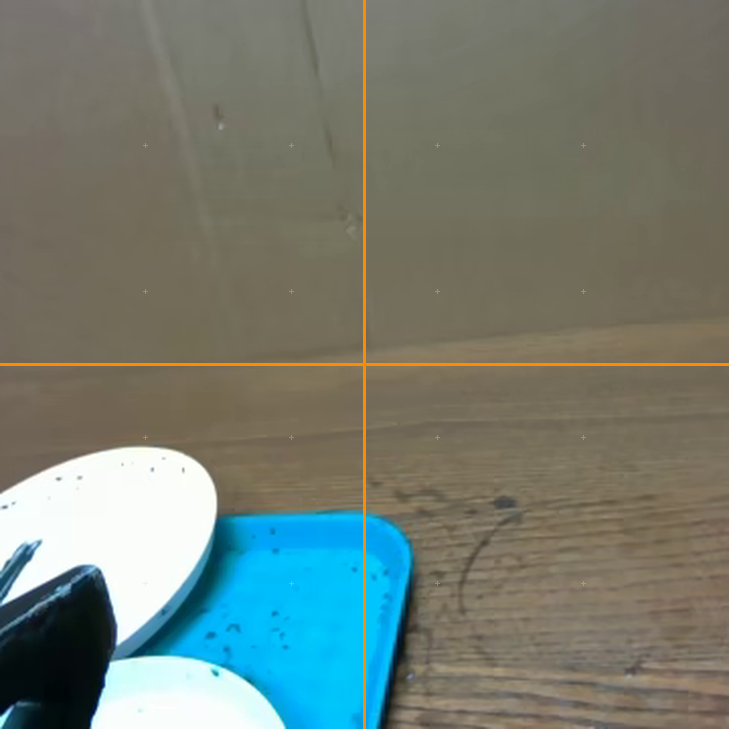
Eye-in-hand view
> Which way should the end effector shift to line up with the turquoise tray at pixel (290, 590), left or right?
left
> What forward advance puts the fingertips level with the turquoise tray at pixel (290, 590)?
roughly 20.3 cm
